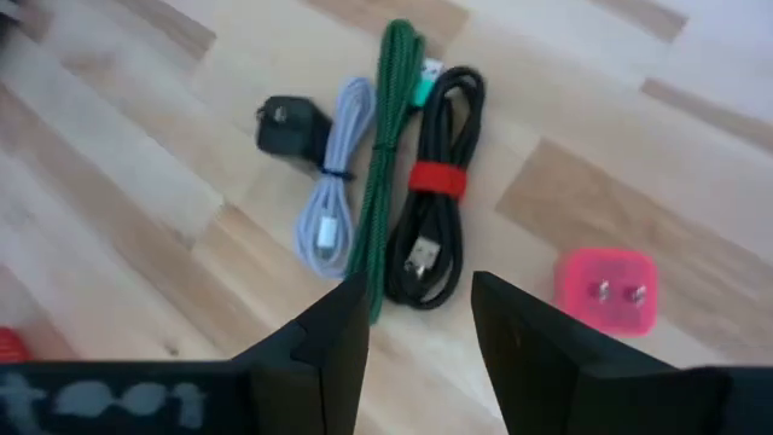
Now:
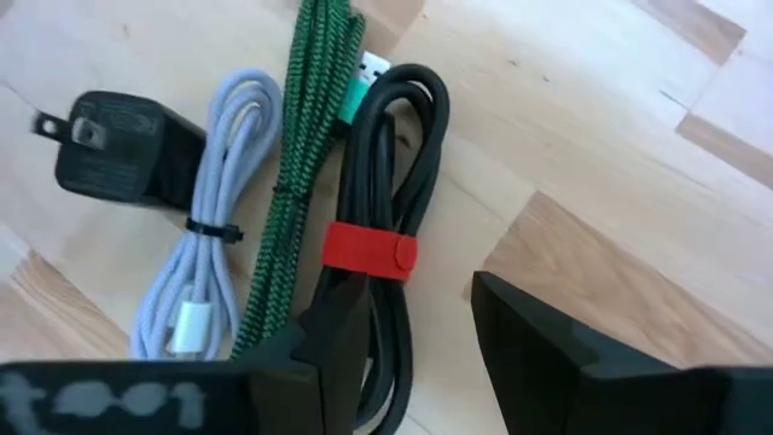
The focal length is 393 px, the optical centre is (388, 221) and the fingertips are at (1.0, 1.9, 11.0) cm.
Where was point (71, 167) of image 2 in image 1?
[267, 137]
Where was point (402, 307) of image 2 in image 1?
[455, 212]
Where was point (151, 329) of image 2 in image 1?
[306, 234]
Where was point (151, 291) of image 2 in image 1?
[304, 212]
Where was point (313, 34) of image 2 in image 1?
[393, 52]
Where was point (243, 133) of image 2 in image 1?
[355, 115]
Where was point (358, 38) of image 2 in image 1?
[421, 51]
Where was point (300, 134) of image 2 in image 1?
[388, 114]
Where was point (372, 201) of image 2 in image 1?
[438, 152]
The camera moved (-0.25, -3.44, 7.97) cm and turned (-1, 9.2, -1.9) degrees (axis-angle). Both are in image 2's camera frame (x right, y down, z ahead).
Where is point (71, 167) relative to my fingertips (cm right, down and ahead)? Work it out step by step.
In image 1: (267, 137)
Lens distortion: small
Corrected for the turn = (267, 137) rotated by (1, -9.2, 1.9) degrees = (196, 119)
Shift in x = 196 - 71 = 125 px
Pixels from centre = 196 - 388 = -192 px
Depth = (focal length * move right - pixels from centre * move ahead) / shift = (393 * (-0.25) - (-192) * 7.97) / 125 = (-98.25 - (-1530.24)) / 125 = 1431.99 / 125 = 11.5 cm
Right of the camera = (x - centre x) * depth / focal length = (71 - 388) * 11.5 / 393 = -9.3 cm
Down from the camera = (y - centre y) * depth / focal length = (167 - 221) * 11.5 / 393 = -1.6 cm
Offset = (right, down, depth) - fingertips = (-9.3, -1.6, 11.5) - (1.0, 1.9, 11.0) = (-10.3, -3.5, 0.5) cm
Would the fingertips close on that exact spot? no
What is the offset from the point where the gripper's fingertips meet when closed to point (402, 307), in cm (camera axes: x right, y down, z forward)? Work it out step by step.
In image 1: (455, 212)
Lens distortion: small
Corrected for the turn = (455, 212) rotated by (1, -9.2, 1.9) degrees = (392, 206)
Shift in y = 206 - 307 = -101 px
Pixels from centre = 206 - 221 = -15 px
Depth = (focal length * move down - pixels from centre * move ahead) / shift = (393 * (-3.44) - (-15) * 7.97) / (-101) = (-1351.92 - (-119.55)) / (-101) = -1232.37 / (-101) = 12.2 cm
Right of the camera = (x - centre x) * depth / focal length = (402 - 388) * 12.2 / 393 = 0.4 cm
Down from the camera = (y - centre y) * depth / focal length = (307 - 221) * 12.2 / 393 = 2.7 cm
Offset = (right, down, depth) - fingertips = (0.4, 2.7, 12.2) - (1.0, 1.9, 11.0) = (-0.6, 0.8, 1.2) cm
Would the fingertips close on that exact spot? maybe
